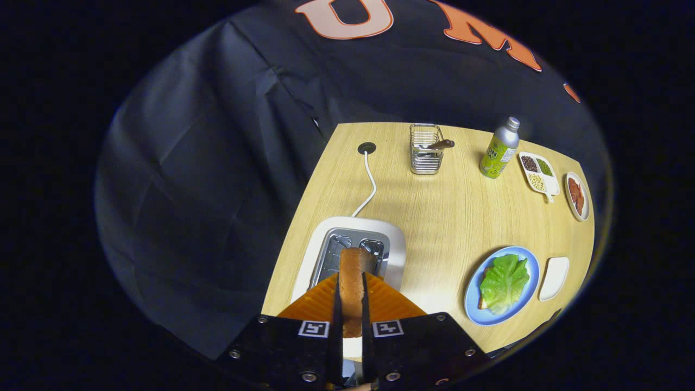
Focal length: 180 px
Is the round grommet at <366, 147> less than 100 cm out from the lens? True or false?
true

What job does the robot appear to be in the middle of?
It seems to be preparing food, perhaps making a sandwich.

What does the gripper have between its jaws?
The gripper is holding what looks like a slice of bread.

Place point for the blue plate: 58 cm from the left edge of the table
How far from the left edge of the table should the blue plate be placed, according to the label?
It should be placed 58 cm from the left edge of the table.

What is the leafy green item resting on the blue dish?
It is a piece of lettuce.

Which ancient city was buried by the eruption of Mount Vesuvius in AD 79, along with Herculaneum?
Pompeii was buried by that eruption.

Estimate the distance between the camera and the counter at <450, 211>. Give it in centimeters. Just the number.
34.8

